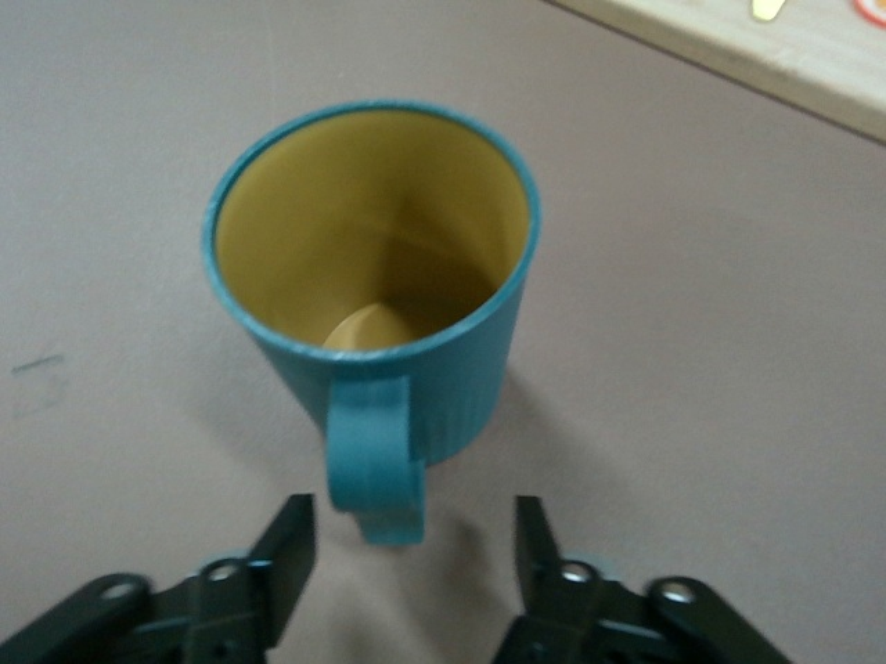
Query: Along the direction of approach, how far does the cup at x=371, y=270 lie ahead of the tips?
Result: 2.1 in
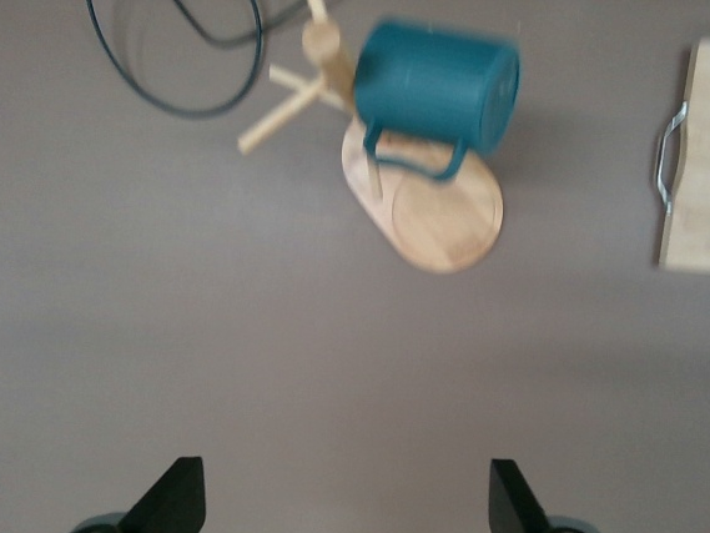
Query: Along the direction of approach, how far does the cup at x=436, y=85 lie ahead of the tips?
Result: 6.9 in
